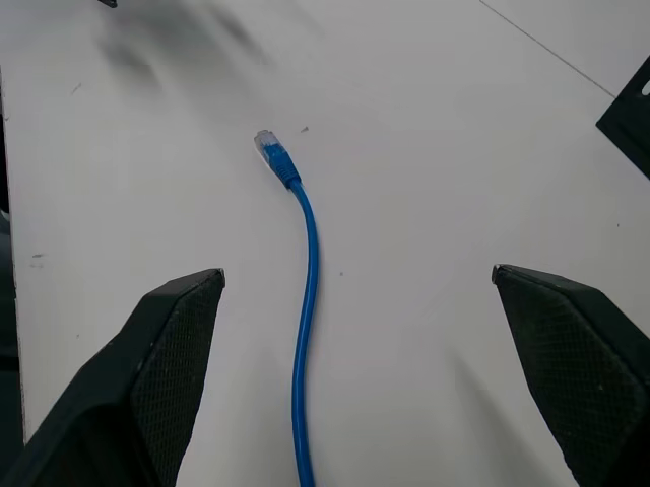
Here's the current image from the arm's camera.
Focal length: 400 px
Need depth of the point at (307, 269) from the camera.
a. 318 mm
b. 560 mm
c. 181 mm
c. 181 mm
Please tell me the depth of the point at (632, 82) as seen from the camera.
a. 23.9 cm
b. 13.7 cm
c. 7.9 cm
a. 23.9 cm
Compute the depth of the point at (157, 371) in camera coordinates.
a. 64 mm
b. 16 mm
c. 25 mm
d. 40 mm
a. 64 mm
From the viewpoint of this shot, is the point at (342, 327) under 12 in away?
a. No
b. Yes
b. Yes
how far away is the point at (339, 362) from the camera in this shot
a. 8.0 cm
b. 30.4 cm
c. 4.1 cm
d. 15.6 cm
d. 15.6 cm
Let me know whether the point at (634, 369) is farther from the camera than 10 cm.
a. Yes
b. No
b. No
